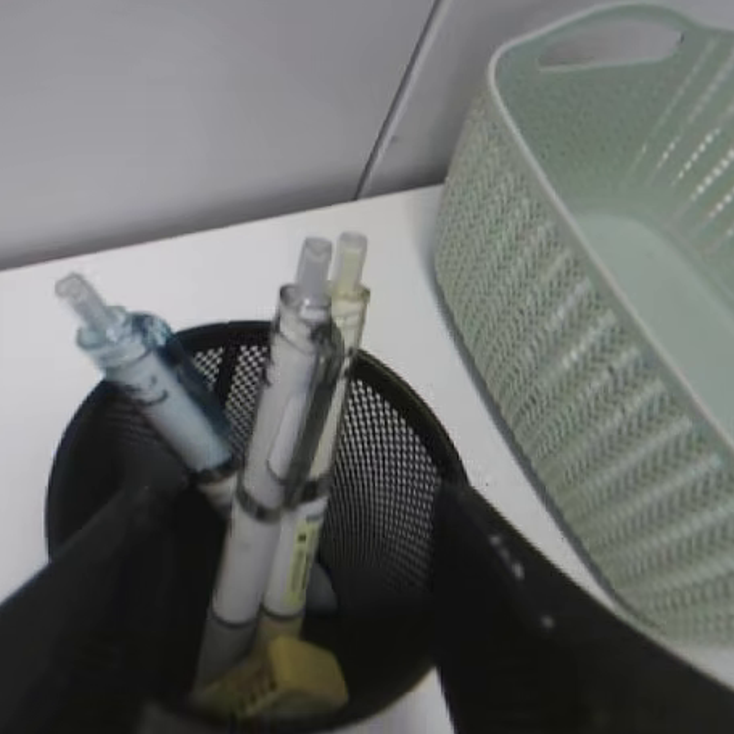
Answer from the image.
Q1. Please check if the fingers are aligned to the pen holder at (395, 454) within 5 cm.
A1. Yes.

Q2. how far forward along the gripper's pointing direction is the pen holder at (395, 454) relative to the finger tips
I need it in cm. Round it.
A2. The pen holder at (395, 454) lies ahead of the gripper tips, along the gripper axis, by 6 cm.

